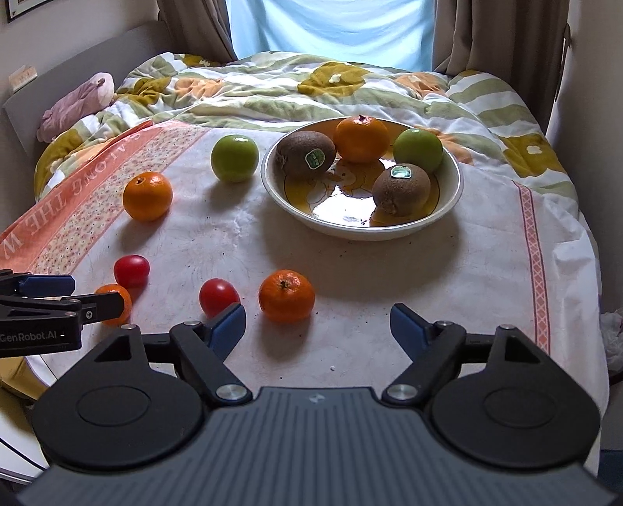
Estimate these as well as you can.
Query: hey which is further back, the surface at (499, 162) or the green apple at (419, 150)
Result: surface at (499, 162)
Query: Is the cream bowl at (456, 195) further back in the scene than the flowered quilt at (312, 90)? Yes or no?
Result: No.
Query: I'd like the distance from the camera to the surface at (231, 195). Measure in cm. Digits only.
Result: 30.9
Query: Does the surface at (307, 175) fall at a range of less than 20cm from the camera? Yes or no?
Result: No.
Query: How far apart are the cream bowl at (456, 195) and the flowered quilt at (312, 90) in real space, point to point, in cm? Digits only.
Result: 83.8
